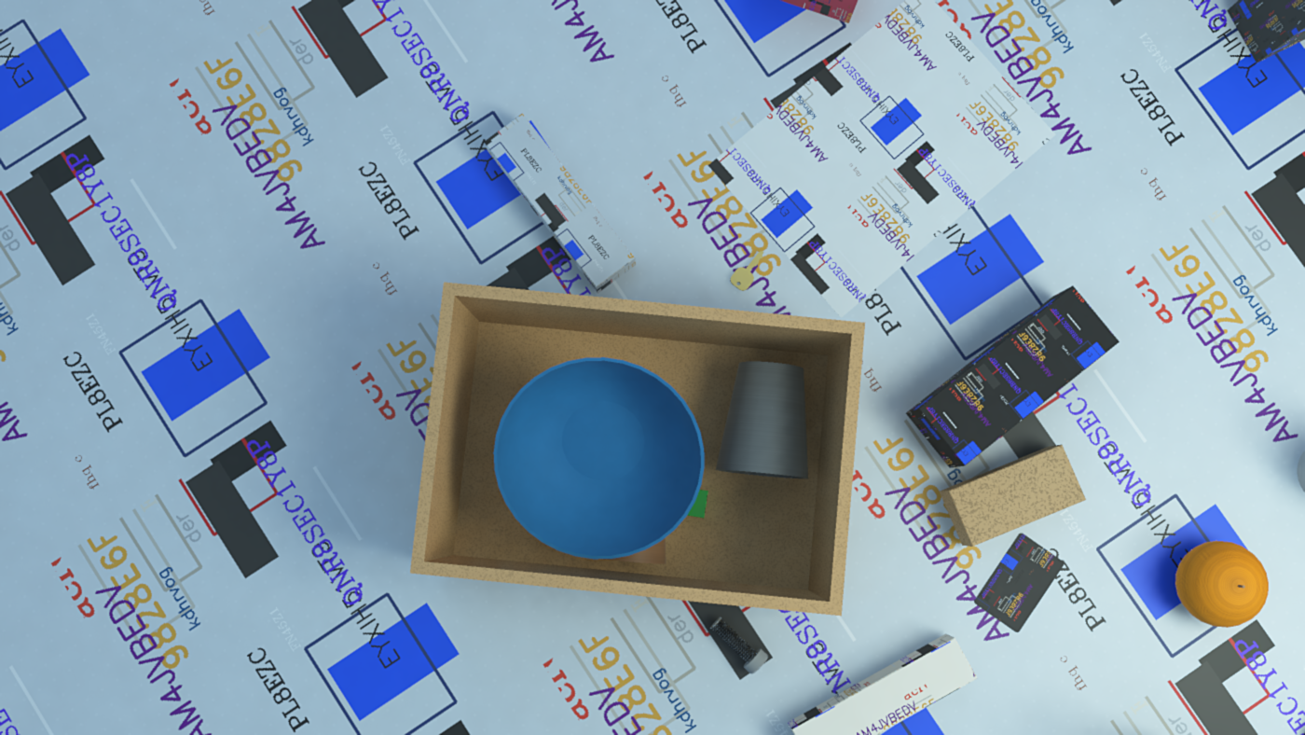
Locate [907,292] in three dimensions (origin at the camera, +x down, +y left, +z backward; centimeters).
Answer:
(-7.7, -26.2, -135.3)

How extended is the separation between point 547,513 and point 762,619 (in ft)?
0.828

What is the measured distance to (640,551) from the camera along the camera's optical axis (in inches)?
49.14

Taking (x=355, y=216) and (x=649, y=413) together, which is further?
(x=355, y=216)

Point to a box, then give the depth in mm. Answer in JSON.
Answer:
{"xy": [560, 202], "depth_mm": 1326}

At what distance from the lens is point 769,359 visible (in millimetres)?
1343

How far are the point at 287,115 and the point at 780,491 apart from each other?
0.643 meters

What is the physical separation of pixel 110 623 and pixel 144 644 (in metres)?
0.041

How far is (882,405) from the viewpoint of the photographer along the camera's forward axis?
1.340 metres

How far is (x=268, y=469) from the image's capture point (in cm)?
133.6

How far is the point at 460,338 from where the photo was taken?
1235 millimetres

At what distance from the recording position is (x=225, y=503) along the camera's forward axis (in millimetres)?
1332

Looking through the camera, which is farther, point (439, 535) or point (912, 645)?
point (912, 645)

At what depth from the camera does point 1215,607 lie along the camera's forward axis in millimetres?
1251

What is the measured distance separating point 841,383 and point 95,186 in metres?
0.795

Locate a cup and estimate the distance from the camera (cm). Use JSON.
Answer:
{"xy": [766, 422], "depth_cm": 125.1}

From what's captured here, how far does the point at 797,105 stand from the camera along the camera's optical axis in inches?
54.09

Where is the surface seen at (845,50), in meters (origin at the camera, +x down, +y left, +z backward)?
(-0.332, -0.203, -1.380)

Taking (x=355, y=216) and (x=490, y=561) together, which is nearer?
(x=490, y=561)
